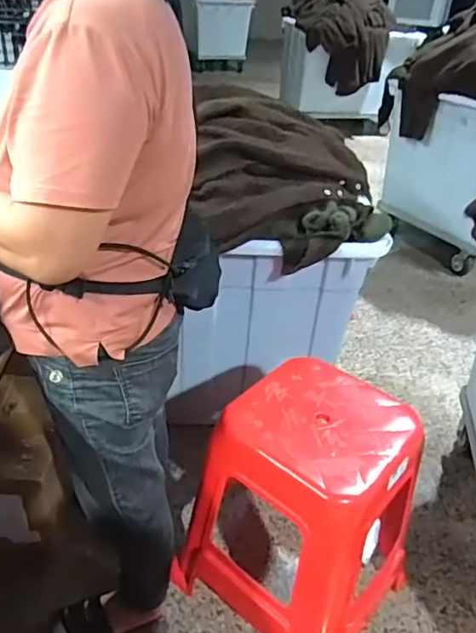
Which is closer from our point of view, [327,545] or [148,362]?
[148,362]

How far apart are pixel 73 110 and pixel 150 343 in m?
0.353

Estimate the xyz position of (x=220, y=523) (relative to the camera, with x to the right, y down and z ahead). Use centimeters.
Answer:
(-4.4, 52.4, 135.7)

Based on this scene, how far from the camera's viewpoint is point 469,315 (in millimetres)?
2283

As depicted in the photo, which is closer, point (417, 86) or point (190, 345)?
point (190, 345)

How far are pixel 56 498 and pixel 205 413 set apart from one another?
18.15 inches

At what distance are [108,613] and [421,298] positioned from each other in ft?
6.226

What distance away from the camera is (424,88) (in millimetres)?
2237

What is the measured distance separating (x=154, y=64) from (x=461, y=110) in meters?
1.970

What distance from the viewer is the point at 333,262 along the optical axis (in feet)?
4.280

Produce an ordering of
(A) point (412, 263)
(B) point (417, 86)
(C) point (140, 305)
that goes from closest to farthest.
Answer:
(C) point (140, 305)
(B) point (417, 86)
(A) point (412, 263)

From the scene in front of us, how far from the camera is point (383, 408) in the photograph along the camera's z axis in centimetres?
110.5

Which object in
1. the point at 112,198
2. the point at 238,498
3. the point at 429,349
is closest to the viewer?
the point at 112,198

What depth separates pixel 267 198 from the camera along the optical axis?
123.5cm

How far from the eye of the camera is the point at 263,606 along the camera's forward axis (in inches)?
40.89

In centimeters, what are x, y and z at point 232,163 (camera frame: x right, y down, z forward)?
(-1.4, -35.0, 123.5)

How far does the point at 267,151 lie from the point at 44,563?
110.3cm

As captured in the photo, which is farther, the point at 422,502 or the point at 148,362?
the point at 422,502

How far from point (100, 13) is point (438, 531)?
1.397 metres

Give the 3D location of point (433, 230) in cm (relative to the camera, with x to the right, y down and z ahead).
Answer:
(92.2, -40.9, 259.9)

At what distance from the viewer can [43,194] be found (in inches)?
20.66

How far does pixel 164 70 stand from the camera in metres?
0.564

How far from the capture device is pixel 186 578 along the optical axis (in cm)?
119.8
